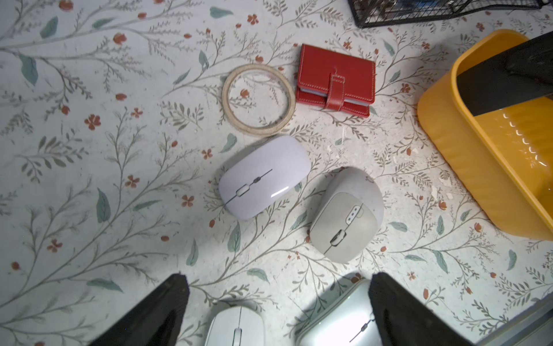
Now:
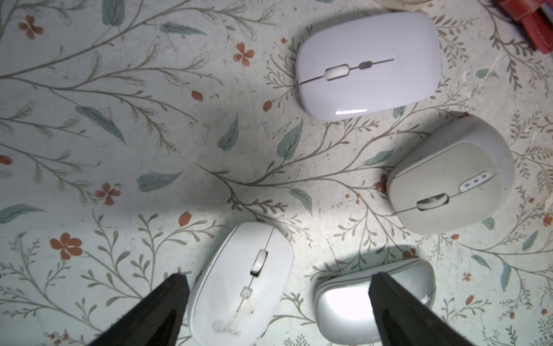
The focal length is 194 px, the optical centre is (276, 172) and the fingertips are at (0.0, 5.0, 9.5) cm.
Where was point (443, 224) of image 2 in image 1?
[353, 249]
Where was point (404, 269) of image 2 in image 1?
[349, 295]
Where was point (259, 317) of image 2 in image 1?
out of view
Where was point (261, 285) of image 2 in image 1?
out of view
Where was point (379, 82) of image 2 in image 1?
[270, 183]
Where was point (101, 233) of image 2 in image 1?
out of view
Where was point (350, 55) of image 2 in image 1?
[246, 177]
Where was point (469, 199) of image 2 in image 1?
[356, 226]
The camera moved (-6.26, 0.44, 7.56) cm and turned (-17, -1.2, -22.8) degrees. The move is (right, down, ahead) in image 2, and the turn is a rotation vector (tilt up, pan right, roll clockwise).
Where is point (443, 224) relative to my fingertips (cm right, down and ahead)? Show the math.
Match in image 1: (353, 249)
Lens distortion: small
Corrected for the turn = (353, 249) rotated by (17, 1.2, 22.8) degrees = (328, 212)
Shift in x = 328 - 443 = -115 px
Pixels from centre = 328 - 276 = 52 px
Depth = (focal length * move right - pixels from centre * move ahead) / shift = (194 * (-6.26) - 52 * 7.56) / (-115) = (-1214.44 - 393.12) / (-115) = -1607.56 / (-115) = 14.0 cm
Right of the camera ≈ 12.1 cm
Down from the camera ≈ 3.5 cm
Offset = (right, down, depth) - fingertips = (12.1, 3.5, 14.0) - (0.0, 5.0, 9.5) = (12.1, -1.5, 4.5) cm
Between the fingers? no
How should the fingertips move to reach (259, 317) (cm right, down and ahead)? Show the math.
Match in image 1: out of view, so can't triangulate
Depth ≈ 14.1 cm
Right of the camera ≈ -1.2 cm
Down from the camera ≈ 9.9 cm
Offset = (right, down, depth) - fingertips = (-1.2, 9.9, 14.1) - (0.0, 5.0, 9.5) = (-1.2, 4.9, 4.6) cm
Between the fingers? no
